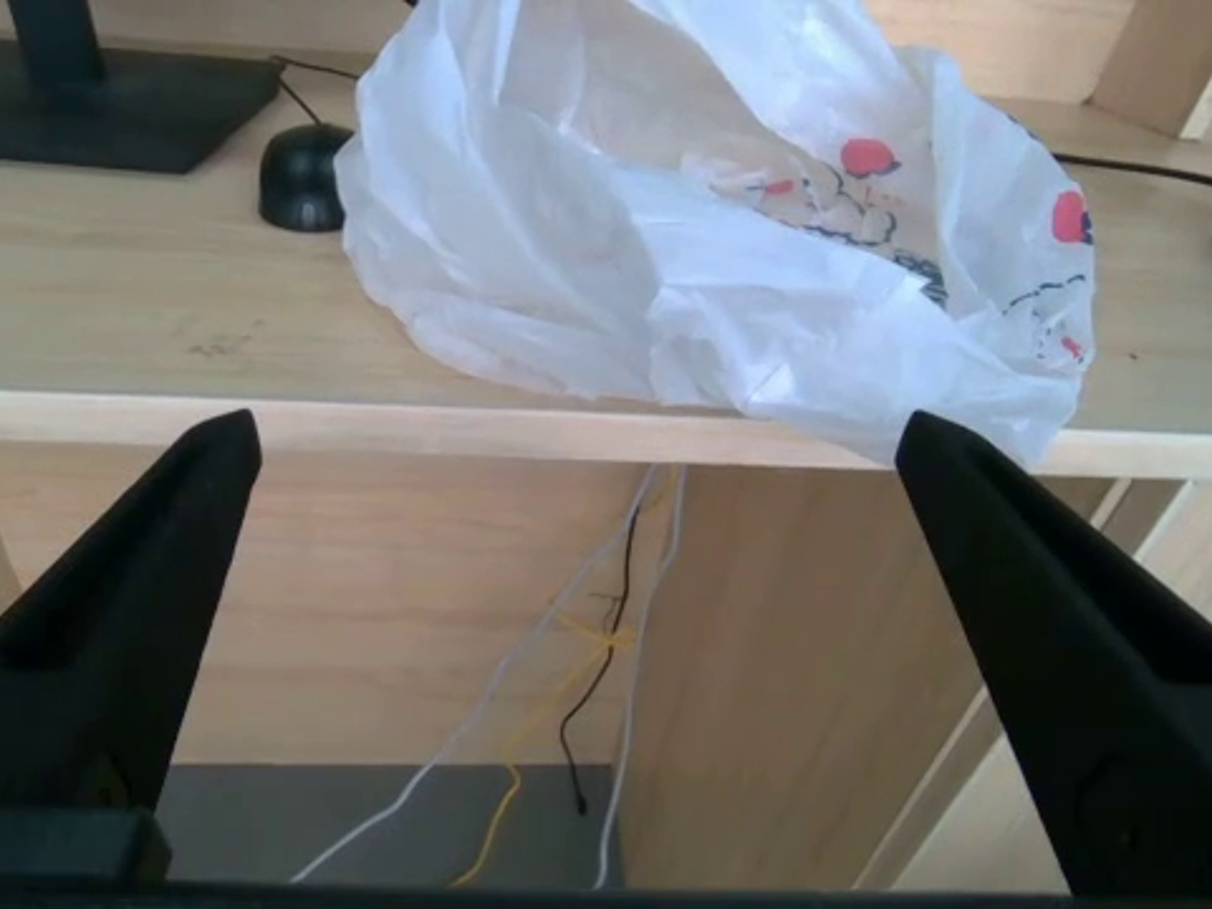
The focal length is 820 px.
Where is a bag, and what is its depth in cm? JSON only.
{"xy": [589, 266], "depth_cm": 23.3}
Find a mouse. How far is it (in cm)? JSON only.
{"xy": [299, 203], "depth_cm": 36.3}
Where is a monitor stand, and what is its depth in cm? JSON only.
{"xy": [51, 102], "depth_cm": 46.4}
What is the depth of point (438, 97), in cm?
27.4
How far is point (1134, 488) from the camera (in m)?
0.298
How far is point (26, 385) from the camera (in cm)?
26.2
